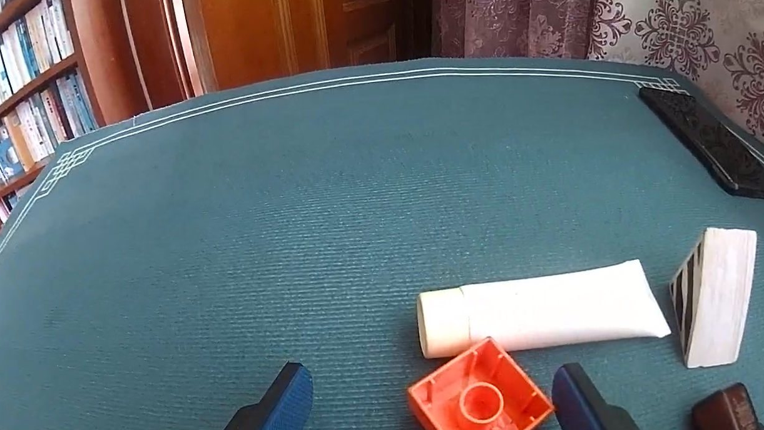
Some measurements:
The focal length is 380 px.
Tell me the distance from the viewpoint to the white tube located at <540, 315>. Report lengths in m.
0.125
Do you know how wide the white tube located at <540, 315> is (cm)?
2.5
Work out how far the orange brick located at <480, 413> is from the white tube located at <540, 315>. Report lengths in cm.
3.9
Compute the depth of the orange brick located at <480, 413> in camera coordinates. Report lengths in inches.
4.3
